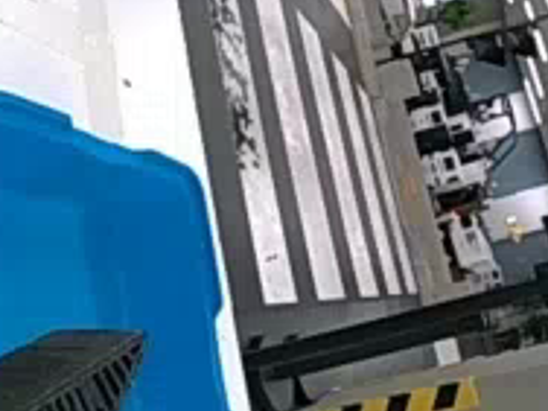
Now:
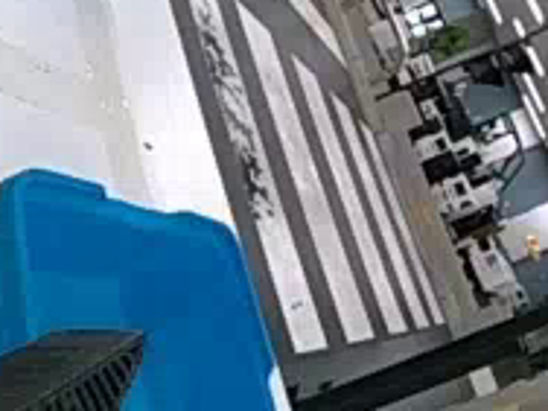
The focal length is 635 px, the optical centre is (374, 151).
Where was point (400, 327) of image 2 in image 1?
[372, 291]
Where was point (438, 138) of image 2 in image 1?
[434, 111]
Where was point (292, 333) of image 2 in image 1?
[264, 285]
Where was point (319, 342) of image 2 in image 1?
[289, 296]
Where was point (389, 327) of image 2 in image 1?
[361, 290]
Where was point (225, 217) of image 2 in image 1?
[196, 160]
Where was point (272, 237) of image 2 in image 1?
[255, 188]
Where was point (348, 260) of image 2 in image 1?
[328, 220]
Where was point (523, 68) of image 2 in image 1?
[527, 51]
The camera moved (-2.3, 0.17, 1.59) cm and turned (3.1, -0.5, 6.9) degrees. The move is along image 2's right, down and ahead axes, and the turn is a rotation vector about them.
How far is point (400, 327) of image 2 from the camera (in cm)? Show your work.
Match in image 1: (372, 291)
Lens distortion: small
With the camera's turn undone = (372, 291) rotated by (-3.1, 0.5, -6.9) degrees = (397, 326)
Parallax in x = 397 − 400 = -3 px, too small to triangulate
Depth by eye ≈ 459.0 cm
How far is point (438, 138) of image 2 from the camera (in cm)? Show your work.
Match in image 1: (434, 111)
Lens distortion: small
With the camera's turn undone = (434, 111) rotated by (-3.1, 0.5, -6.9) degrees = (436, 138)
Parallax in x = 436 − 438 = -2 px, too small to triangulate
Depth by eye ≈ 855.8 cm
